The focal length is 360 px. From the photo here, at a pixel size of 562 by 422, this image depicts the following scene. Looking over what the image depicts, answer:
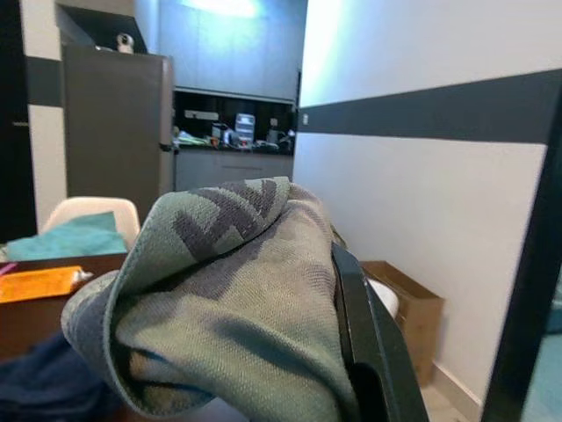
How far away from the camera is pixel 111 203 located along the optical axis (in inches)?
43.44

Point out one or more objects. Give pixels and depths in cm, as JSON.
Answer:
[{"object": "grey-green patterned cloth", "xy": [219, 299], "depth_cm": 7.4}]

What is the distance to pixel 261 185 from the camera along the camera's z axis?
0.325ft

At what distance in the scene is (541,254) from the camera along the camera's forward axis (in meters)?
1.02

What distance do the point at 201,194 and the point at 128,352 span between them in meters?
0.04

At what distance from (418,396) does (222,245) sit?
0.163 ft

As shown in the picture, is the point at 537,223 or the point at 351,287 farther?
the point at 537,223

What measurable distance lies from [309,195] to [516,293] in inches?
46.17

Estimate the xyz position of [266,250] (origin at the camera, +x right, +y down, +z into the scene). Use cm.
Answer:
(-0.4, 1.1, 8.8)

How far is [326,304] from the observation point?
77 mm

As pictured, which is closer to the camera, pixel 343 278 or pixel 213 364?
pixel 213 364

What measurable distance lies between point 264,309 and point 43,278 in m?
0.69

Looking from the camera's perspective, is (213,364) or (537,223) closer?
(213,364)

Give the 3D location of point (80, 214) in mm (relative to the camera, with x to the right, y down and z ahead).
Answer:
(-596, 24, 1056)

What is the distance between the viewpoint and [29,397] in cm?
29.3

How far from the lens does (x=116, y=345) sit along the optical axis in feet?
0.23

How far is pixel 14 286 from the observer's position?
0.58 m

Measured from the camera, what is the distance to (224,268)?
0.08 meters
